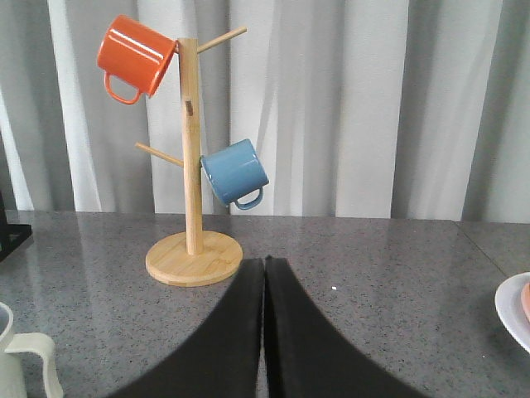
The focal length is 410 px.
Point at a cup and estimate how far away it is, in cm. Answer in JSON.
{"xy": [135, 54], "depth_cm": 43.4}
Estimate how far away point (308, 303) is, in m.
0.09
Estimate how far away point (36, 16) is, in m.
0.62
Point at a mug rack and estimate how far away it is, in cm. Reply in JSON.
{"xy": [192, 257], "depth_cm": 55.3}
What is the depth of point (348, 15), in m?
0.59
